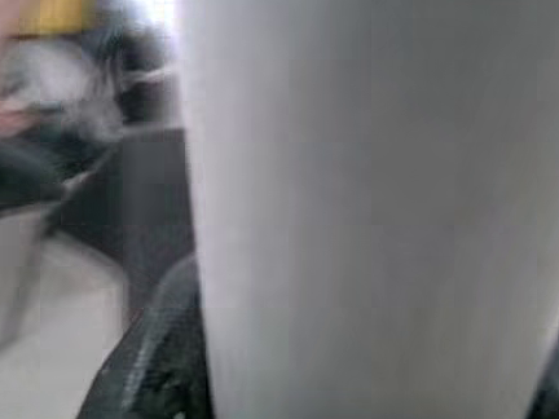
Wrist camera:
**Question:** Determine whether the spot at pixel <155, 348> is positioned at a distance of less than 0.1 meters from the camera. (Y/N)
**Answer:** Y

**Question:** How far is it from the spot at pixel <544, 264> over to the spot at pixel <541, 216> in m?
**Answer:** Roughly 0.007 meters in a straight line.

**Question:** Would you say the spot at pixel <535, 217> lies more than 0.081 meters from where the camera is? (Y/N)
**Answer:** N

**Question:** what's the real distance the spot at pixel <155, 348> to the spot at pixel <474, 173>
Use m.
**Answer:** Estimated: 0.040 meters.

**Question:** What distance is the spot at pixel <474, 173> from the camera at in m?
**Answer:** Estimated at 0.046 meters.

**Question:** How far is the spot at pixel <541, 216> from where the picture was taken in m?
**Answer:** Depth: 0.050 meters.

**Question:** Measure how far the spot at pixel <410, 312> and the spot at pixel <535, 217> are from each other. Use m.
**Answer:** ~0.015 meters

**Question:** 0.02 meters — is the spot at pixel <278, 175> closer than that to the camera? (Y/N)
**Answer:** N

